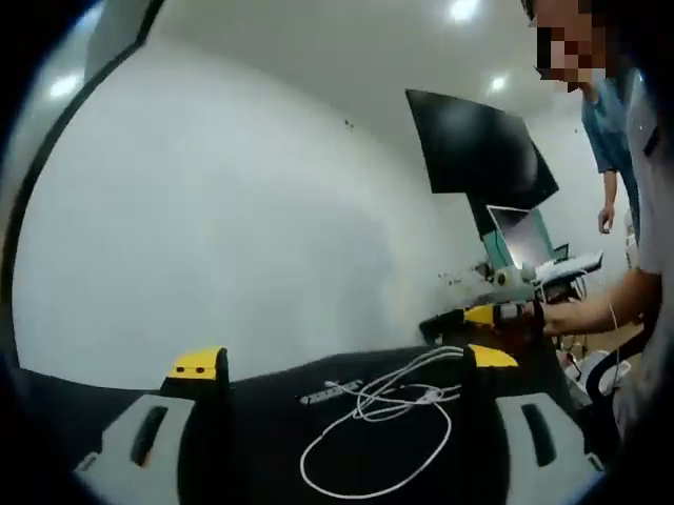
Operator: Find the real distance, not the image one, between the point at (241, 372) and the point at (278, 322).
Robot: approximately 207 mm
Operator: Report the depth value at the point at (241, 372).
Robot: approximately 510 mm
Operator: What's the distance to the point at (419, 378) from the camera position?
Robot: approximately 333 mm
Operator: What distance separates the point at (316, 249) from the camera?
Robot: approximately 896 mm
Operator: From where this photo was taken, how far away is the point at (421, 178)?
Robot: approximately 2279 mm
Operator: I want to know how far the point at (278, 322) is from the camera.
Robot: approximately 664 mm
